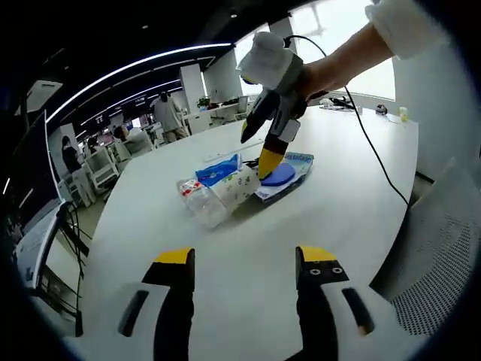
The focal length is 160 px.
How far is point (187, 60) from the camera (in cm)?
401.2
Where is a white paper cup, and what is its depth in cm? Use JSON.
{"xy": [239, 184], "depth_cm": 27.7}
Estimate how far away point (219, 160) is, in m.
0.560
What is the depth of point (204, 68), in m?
5.433
